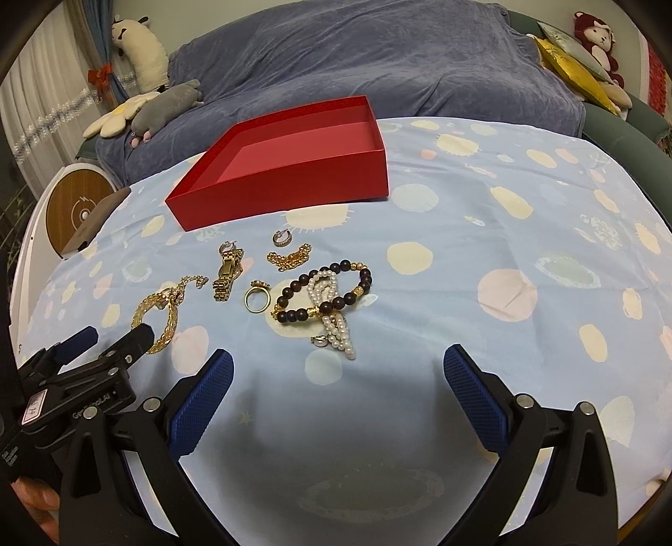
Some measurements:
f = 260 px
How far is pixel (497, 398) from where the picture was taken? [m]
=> 0.066
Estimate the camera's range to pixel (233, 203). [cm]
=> 24.3
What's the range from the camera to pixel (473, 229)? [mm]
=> 195
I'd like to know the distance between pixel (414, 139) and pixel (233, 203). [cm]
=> 25.8
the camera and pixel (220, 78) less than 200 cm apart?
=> Yes
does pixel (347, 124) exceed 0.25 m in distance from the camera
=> Yes
